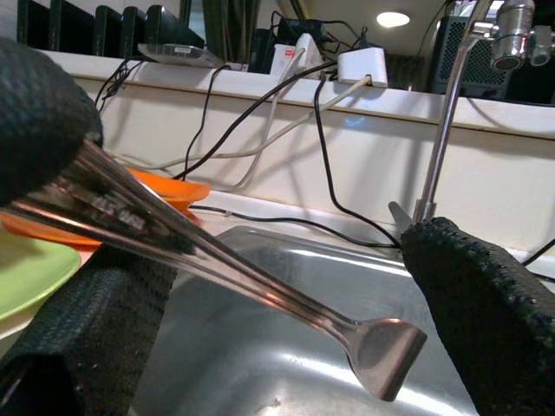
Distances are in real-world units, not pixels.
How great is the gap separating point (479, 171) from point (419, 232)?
1.626 feet

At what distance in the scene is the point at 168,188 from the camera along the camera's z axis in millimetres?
499

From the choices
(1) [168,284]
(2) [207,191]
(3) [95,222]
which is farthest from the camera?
(2) [207,191]

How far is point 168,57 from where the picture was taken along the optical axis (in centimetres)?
57.4

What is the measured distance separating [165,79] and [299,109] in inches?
9.66

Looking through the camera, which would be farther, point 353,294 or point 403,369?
point 353,294

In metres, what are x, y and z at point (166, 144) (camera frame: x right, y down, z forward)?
(-0.209, -0.113, 0.653)

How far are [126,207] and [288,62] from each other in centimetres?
60.5

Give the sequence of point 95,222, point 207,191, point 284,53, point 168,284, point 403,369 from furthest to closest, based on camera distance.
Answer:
point 284,53, point 207,191, point 403,369, point 168,284, point 95,222

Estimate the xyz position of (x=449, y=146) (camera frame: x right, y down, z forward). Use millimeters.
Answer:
(254, -88, 521)

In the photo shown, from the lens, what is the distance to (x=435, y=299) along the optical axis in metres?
0.085

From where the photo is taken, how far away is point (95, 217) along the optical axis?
0.063 m

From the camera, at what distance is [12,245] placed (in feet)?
1.029

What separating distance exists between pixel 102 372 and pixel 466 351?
7.1 cm

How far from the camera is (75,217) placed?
6.1 centimetres

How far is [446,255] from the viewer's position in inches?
3.24

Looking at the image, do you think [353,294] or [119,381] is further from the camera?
[353,294]

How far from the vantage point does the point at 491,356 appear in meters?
0.066

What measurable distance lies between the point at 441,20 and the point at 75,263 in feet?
2.117

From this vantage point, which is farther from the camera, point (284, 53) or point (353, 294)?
point (284, 53)

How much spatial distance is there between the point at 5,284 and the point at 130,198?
0.818ft

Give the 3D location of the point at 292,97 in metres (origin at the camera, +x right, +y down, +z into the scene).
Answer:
(0.022, -0.170, 0.554)

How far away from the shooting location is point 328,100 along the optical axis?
0.532 m
